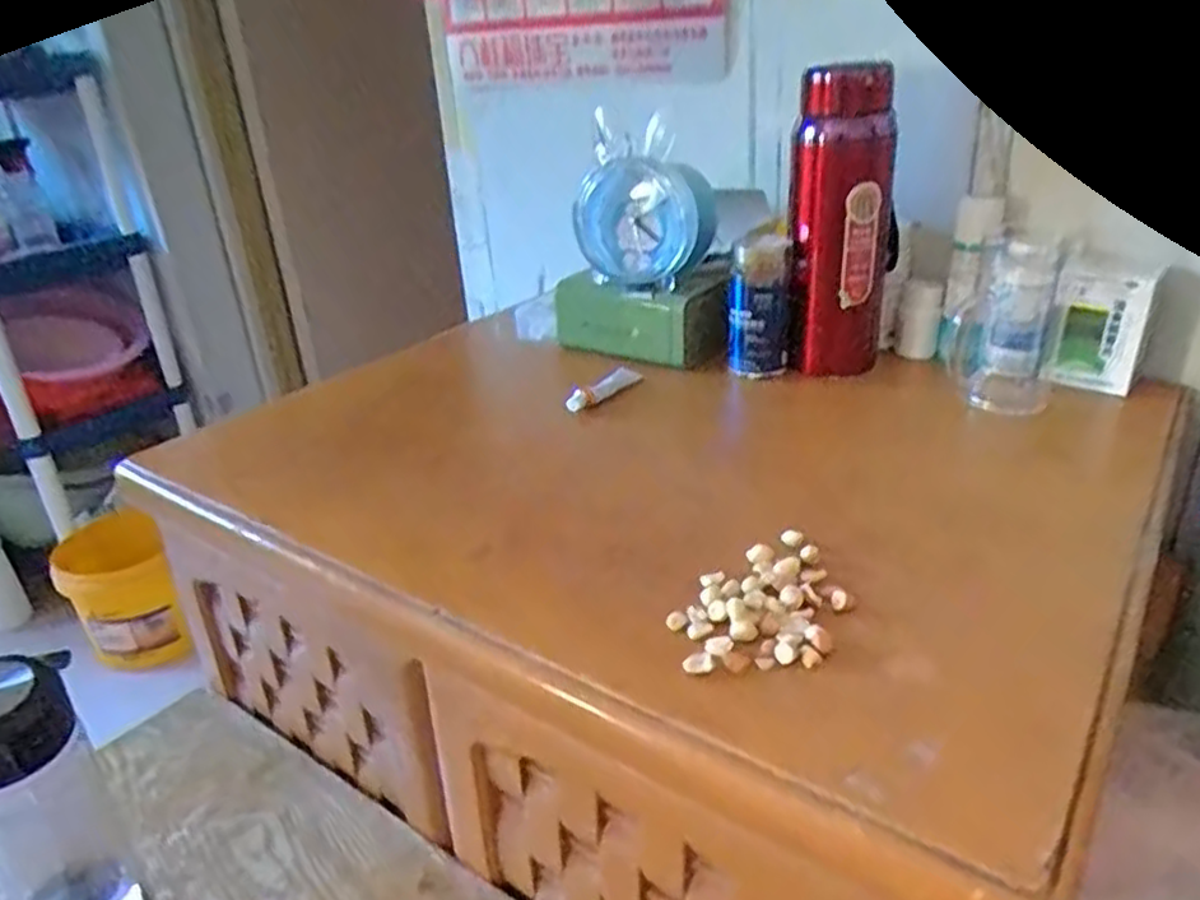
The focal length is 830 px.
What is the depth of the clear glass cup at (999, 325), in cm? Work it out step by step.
Edges: (1013, 235), (995, 413)
Physical size ≈ 14.1 cm
Size in the image = √((1013 - 995)² + (413 - 235)²) = 179 px
Distance = focal length × physical size / size in the image = 830 × 14.1 / 179 = 65.4 cm
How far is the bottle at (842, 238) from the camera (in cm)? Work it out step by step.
Edges: (847, 62), (832, 376)
Physical size ≈ 26.3 cm
Size in the image = √((847 - 832)² + (376 - 62)²) = 314 px
Distance = focal length × physical size / size in the image = 830 × 26.3 / 314 = 69.5 cm
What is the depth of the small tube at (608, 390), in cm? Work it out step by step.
Edges: (565, 407), (640, 372)
Physical size ≈ 7.0 cm
Size in the image = √((640 - 565)² + (407 - 372)²) = 83 px
Distance = focal length × physical size / size in the image = 830 × 7.0 / 83 = 70.0 cm
